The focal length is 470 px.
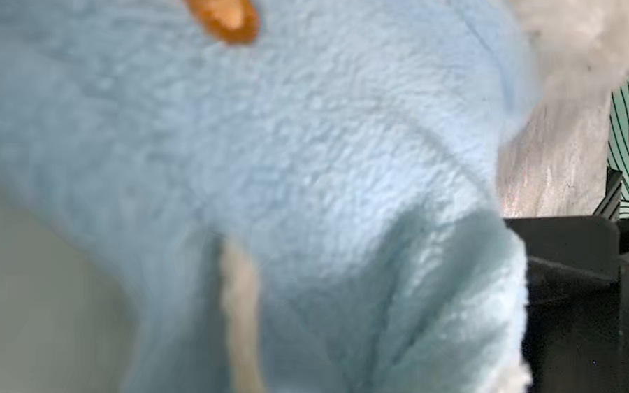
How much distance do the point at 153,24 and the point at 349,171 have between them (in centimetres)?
3.4

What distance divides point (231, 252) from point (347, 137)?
2.4 cm

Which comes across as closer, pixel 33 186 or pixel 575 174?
pixel 33 186

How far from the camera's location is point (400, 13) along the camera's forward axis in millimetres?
89

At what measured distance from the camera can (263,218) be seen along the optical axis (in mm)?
76

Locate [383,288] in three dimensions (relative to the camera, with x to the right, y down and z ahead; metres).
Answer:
(0.013, 0.015, 0.084)

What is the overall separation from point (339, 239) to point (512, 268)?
0.101 feet

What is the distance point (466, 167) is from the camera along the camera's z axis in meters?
0.09

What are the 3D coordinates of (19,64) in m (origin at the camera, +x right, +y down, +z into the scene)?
(-0.034, -0.016, 0.067)

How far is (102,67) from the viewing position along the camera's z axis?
0.225 feet

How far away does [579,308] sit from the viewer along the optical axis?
135mm

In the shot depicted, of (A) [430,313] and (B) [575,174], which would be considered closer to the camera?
(A) [430,313]

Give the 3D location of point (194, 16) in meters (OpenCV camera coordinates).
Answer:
(-0.016, -0.024, 0.072)

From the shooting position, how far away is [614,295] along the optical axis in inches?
4.90

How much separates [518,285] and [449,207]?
1.8cm

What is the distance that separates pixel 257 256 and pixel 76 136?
2.7 centimetres

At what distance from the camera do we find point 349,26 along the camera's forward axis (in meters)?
0.08

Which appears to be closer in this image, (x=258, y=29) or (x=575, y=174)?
(x=258, y=29)

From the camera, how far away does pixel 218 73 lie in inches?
2.83

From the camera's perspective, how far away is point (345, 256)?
8.1cm
